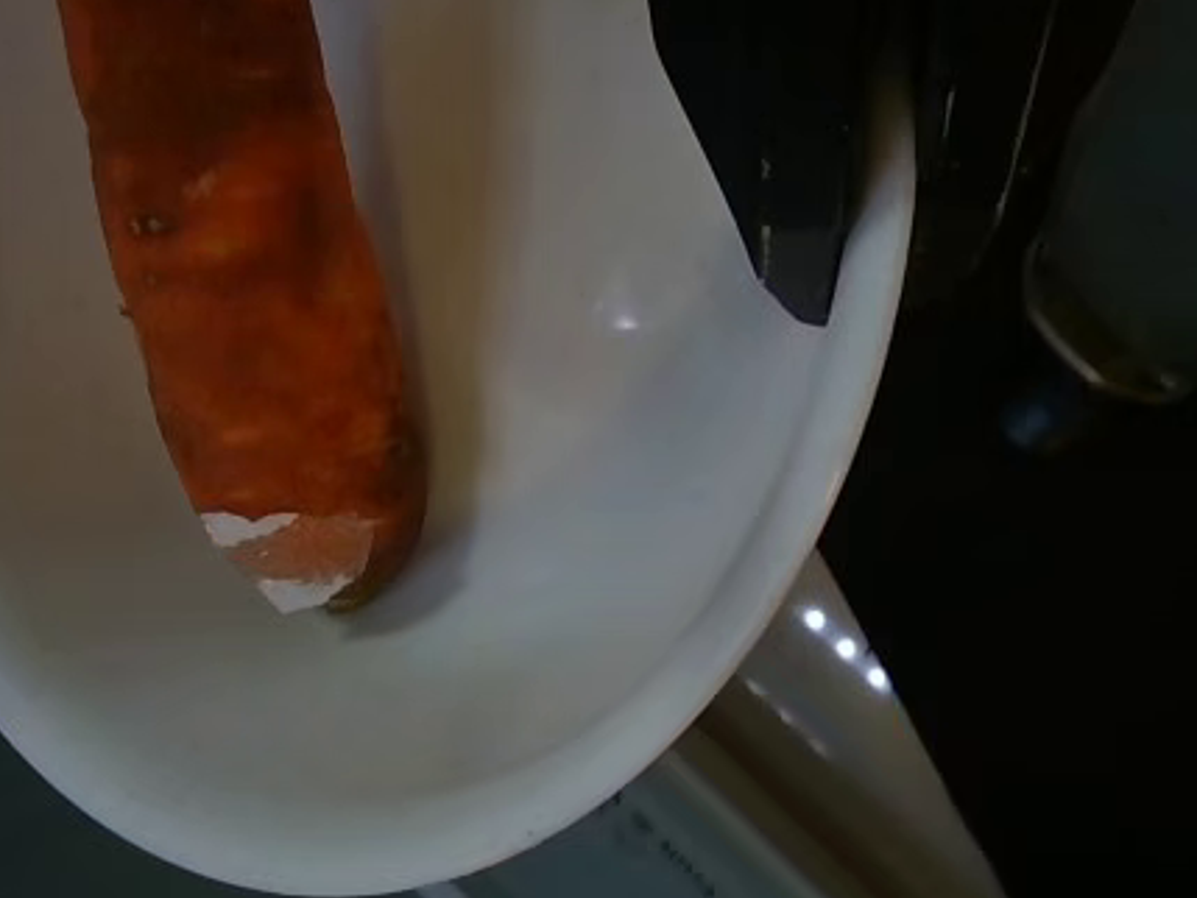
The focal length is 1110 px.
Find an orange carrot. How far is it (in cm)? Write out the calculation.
Pixel: (216, 177)
Edge pixels: (97, 202), (341, 139)
Span in pixels = √((341 − 97)² + (202 − 139)²) = 252 px
Physical span ≈ 2.8 cm
Distance = focal length × physical span / span in pixels = 1110 × 2.8 / 252 = 12.3 cm
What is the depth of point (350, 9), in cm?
15.1
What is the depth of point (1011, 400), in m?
0.604
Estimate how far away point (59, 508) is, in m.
0.150
